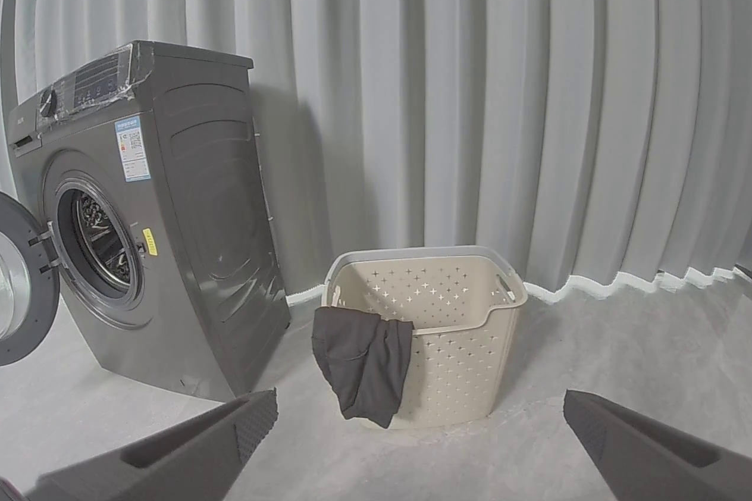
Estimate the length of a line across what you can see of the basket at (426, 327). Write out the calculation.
Physical size ≈ 41.9 cm
Edges: (422, 248), (431, 426)
Size in the image = √((431 - 422)² + (426 - 248)²) = 178 px
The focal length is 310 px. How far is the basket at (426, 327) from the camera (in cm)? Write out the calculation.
Depth = focal length × physical size / size in the image = 310 × 41.9 / 178 = 73.0 cm
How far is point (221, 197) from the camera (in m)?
0.64
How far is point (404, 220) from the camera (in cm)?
102.4
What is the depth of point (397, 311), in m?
0.79
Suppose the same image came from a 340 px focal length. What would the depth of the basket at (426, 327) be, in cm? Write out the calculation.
Depth = focal length × physical size / size in the image = 340 × 41.9 / 178 = 80.0 cm
